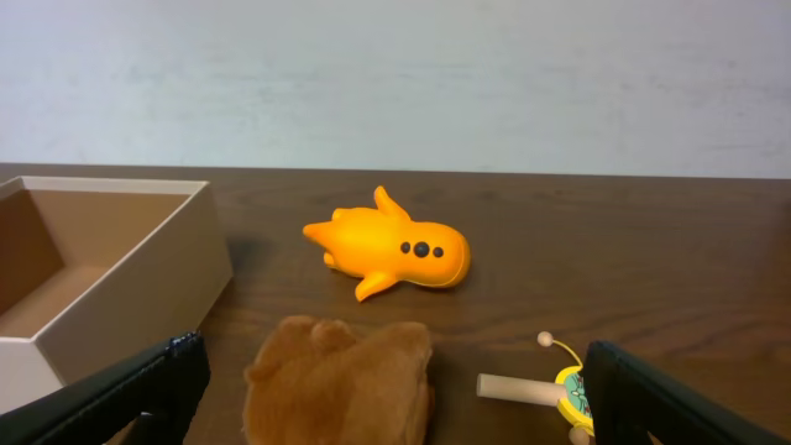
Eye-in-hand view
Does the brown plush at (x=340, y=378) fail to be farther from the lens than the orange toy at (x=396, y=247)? Yes.
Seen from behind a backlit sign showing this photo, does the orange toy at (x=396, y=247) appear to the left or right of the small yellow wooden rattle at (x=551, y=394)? Right.
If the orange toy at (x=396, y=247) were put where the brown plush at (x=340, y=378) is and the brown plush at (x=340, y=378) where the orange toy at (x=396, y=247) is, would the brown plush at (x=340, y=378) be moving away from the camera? Yes.
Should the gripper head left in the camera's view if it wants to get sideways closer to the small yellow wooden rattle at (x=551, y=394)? No.
